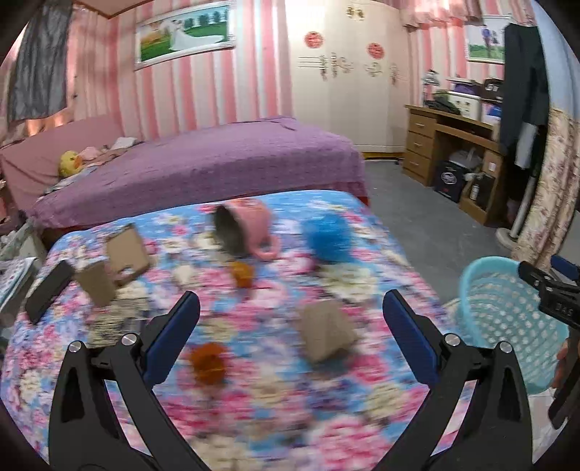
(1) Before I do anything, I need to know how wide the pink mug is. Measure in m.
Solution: About 0.079 m
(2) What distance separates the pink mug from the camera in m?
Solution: About 0.272 m
